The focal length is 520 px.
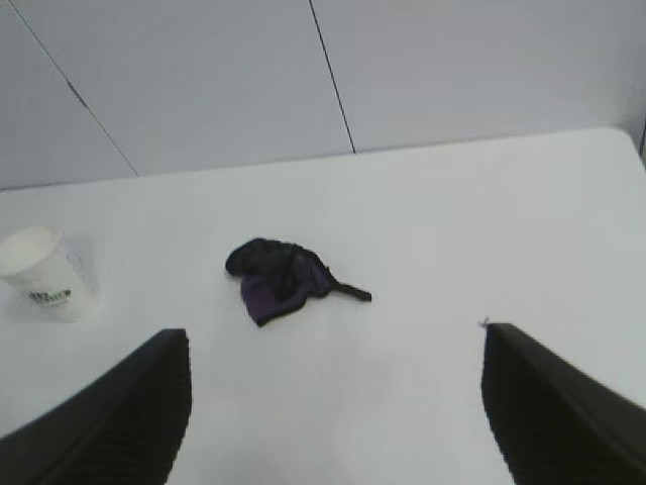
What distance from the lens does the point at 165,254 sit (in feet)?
2.302

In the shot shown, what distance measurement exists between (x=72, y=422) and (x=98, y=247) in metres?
0.728

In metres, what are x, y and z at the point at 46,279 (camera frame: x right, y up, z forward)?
(-0.321, -0.055, 0.601)

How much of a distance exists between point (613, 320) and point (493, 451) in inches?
6.58

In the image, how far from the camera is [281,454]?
1.471ft

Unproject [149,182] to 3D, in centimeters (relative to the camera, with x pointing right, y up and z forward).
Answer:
(-29.0, 8.0, 85.3)

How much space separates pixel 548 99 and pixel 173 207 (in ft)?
1.763

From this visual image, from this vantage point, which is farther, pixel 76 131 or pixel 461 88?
pixel 76 131

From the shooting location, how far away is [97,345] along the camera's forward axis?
0.601 meters

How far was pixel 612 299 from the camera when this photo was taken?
1.595 ft

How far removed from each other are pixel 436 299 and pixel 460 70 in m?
0.282

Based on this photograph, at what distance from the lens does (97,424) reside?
0.260ft

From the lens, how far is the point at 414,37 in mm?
601

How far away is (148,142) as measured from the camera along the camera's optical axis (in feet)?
2.541

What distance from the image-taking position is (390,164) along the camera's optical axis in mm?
731

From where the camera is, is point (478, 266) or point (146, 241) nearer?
point (478, 266)

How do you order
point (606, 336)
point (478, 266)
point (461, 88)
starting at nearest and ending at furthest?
1. point (606, 336)
2. point (478, 266)
3. point (461, 88)

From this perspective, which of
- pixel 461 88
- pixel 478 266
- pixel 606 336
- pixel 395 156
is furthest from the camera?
pixel 395 156

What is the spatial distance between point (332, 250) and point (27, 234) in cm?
35.0

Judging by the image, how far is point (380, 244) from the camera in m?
0.614

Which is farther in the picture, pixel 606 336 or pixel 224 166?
pixel 224 166

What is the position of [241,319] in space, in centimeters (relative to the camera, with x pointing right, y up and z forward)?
(-9.5, -9.9, 57.9)

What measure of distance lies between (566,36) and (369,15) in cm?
21.8
